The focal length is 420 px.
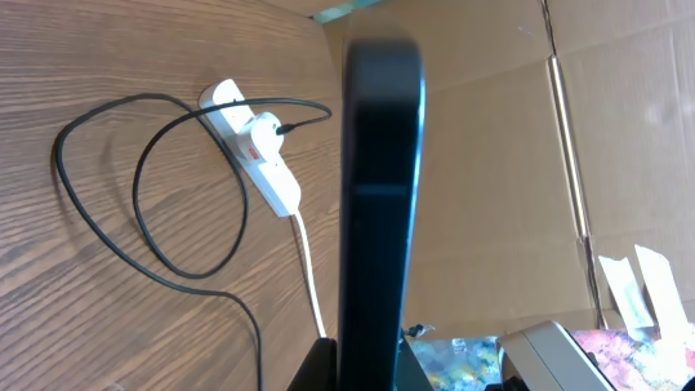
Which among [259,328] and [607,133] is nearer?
[259,328]

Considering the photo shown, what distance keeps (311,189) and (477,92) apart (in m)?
0.433

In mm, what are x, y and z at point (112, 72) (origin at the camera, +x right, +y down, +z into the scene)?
(-227, -118, 404)

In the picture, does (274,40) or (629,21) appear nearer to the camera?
(274,40)

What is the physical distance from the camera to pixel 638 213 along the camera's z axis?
869 mm

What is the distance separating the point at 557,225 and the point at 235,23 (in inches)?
29.96

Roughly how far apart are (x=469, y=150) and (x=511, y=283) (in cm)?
32.7

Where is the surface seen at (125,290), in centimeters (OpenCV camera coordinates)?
(-19.7, 8.5, 36.5)

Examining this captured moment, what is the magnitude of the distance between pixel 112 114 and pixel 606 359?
1.121 meters

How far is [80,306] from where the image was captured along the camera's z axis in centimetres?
32.6

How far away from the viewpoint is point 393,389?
6.7 centimetres

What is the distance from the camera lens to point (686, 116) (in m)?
0.807

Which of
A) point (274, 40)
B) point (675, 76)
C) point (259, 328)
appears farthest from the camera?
point (675, 76)

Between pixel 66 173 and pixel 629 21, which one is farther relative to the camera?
pixel 629 21

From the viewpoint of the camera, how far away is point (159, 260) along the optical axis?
40.7 centimetres

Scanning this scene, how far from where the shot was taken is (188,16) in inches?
20.75

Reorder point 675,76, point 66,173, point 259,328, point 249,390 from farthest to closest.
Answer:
point 675,76 > point 259,328 > point 249,390 > point 66,173

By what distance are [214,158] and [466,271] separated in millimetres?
695

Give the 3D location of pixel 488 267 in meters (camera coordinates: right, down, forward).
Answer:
(0.329, 0.170, 0.980)

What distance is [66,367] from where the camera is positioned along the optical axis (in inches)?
12.03

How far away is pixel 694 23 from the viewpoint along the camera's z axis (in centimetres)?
77.2

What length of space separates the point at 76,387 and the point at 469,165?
821 millimetres

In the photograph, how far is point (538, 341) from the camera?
0.144 metres
